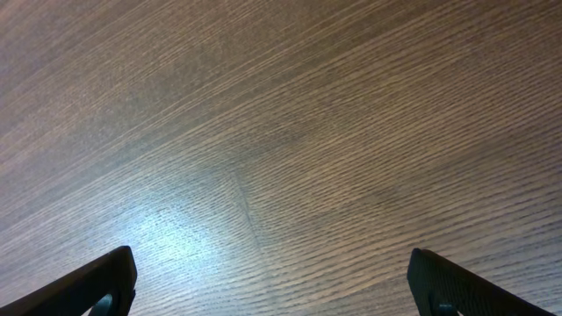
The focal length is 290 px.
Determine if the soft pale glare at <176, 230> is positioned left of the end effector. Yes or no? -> Yes.
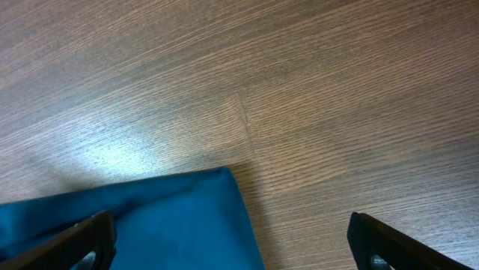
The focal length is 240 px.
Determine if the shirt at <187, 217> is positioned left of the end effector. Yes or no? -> Yes.
